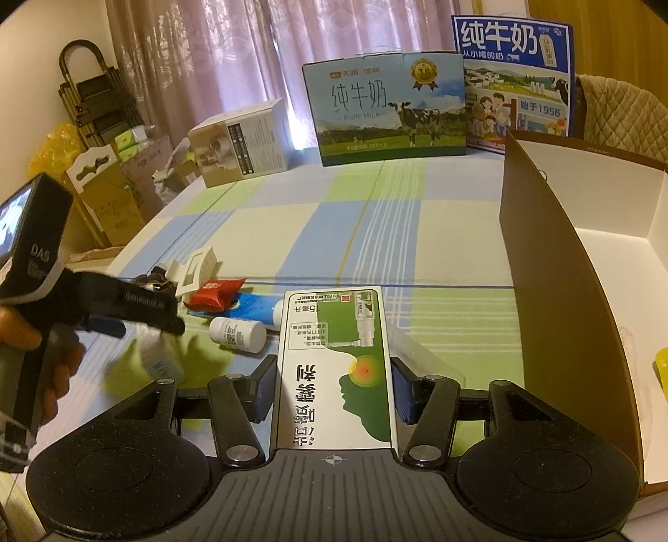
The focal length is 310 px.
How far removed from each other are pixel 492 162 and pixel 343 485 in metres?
0.58

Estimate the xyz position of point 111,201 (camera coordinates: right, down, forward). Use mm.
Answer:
(-896, -352, 1006)

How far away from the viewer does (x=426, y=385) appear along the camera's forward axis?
0.317ft

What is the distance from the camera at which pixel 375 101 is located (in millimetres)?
465

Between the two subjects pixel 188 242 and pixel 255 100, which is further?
pixel 255 100

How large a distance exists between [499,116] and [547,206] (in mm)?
430

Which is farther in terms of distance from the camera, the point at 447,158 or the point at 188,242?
the point at 447,158

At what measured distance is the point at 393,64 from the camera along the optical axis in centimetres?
41.4

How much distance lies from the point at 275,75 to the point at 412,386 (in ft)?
5.21

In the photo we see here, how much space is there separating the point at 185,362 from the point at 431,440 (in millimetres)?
262

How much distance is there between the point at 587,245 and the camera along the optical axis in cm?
27.9

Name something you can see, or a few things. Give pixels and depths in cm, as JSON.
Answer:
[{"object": "green-and-white spray box", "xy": [334, 367], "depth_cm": 12.4}, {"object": "smaller box", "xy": [242, 141], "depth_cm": 53.5}]

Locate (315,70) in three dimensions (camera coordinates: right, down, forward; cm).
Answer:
(-2.8, -36.5, 43.4)

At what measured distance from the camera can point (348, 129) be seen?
19.86 inches

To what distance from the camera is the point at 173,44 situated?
45.23 inches

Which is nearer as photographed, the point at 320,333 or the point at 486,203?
the point at 320,333

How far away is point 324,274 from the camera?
32.8cm

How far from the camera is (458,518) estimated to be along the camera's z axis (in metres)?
0.04
